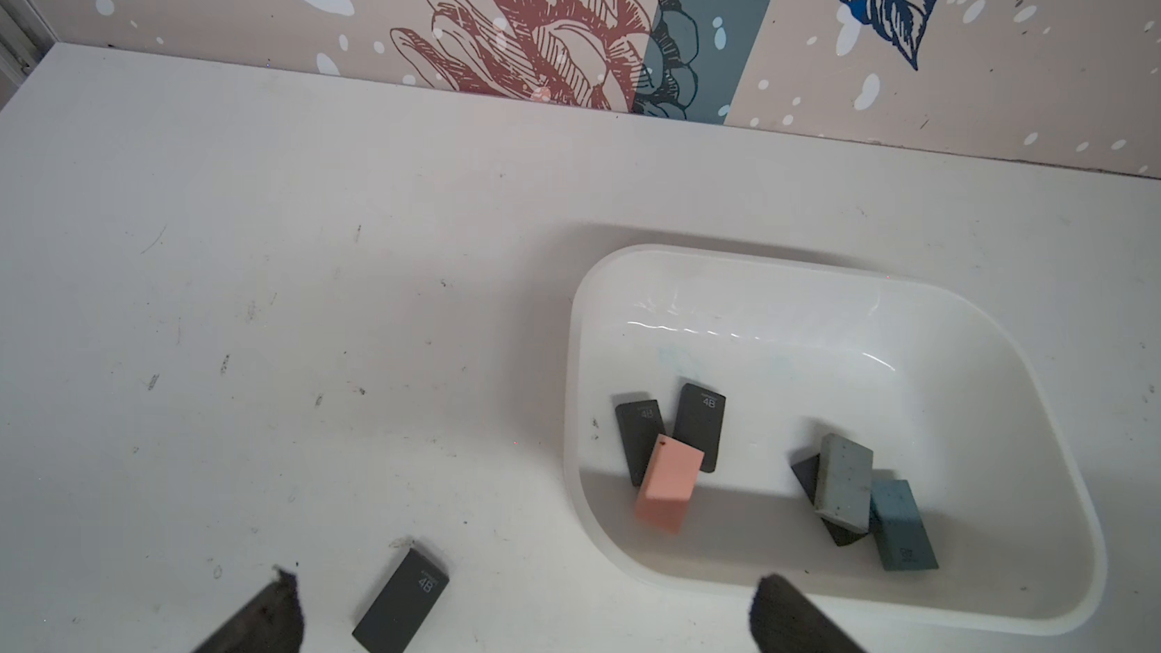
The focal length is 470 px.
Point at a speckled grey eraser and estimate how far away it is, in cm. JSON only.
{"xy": [844, 478], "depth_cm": 25.8}
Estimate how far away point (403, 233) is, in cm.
33.6
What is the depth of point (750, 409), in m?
0.293
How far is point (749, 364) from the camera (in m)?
0.305
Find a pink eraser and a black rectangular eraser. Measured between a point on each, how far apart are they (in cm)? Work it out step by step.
Pink eraser: pixel (671, 489), depth ≈ 25.1 cm
Black rectangular eraser: pixel (402, 607), depth ≈ 22.9 cm
Difference across the image ≈ 14.7 cm
Depth difference = 25.1 - 22.9 = 2.2 cm
Total distance = sqrt(difference across the image^2 + depth difference^2) = sqrt(14.7^2 + 2.2^2) = 14.9 cm
